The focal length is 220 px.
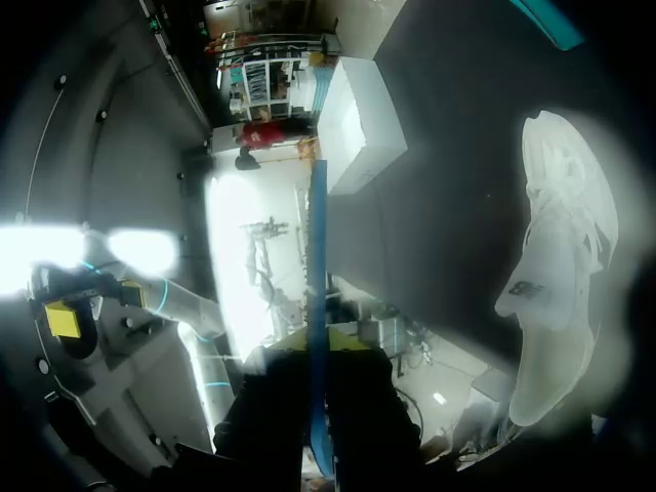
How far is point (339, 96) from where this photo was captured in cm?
45.6

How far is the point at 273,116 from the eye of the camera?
4.16m

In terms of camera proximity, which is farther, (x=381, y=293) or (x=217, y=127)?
(x=217, y=127)

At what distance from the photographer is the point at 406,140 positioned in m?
0.40

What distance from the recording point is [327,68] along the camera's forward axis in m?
1.91

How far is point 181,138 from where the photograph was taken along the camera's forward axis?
3.17 meters

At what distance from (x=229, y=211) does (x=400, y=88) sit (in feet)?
14.98

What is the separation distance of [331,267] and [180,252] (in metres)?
3.45

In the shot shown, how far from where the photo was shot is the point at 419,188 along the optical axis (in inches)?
15.50

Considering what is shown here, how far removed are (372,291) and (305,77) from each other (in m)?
2.40

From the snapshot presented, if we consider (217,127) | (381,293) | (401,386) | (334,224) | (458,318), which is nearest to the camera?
(458,318)

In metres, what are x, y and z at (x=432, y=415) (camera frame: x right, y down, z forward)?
(1.048, 1.580, 1.388)

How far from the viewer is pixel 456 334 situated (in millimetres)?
325

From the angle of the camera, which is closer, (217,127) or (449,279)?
(449,279)

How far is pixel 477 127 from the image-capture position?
21.3cm

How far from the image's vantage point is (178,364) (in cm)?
246.6

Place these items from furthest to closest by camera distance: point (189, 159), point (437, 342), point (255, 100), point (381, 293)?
point (189, 159) → point (255, 100) → point (437, 342) → point (381, 293)

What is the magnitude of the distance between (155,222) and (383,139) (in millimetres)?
3552

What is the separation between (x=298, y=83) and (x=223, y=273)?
12.337 feet

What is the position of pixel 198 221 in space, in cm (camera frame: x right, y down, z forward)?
(-263.4, -57.5, 409.3)

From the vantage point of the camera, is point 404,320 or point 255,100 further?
point 255,100

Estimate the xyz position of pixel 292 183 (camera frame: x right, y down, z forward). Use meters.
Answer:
(-0.637, -1.434, 4.631)

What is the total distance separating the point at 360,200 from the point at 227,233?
417.4cm
